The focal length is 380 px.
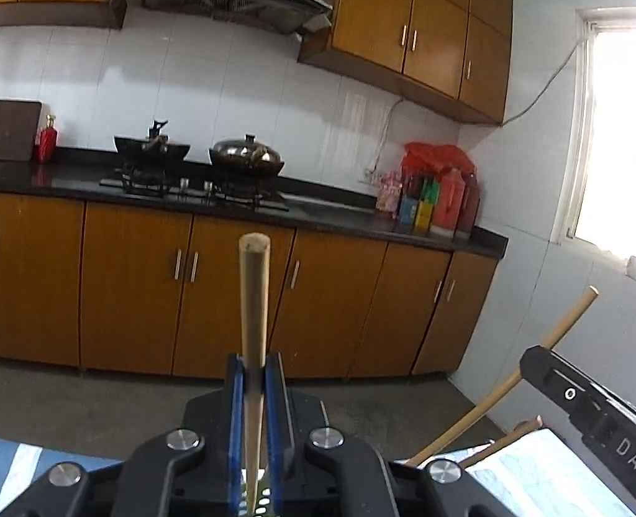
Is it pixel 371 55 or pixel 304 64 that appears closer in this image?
pixel 371 55

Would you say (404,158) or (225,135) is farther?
(404,158)

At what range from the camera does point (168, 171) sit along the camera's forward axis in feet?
4.70

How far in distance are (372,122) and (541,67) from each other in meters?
1.06

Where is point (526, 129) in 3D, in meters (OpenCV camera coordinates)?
(1.159, -0.692, 1.774)

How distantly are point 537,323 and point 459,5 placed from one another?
5.414 ft

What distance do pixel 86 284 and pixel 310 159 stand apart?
49.58 inches

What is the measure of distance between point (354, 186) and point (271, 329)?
38.55 inches

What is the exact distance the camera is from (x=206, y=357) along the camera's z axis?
1441 mm

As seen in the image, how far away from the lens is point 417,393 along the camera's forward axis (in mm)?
1875

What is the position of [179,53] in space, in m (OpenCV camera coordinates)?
(-0.618, -0.985, 1.539)

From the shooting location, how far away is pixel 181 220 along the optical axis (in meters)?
1.24

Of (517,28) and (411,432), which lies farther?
(517,28)

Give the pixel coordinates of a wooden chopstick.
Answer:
[253,302]

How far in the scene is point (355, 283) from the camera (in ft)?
5.21

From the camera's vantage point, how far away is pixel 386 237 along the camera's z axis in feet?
5.18

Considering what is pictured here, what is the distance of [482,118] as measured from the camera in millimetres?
1942

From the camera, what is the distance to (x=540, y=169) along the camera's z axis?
66.66 inches
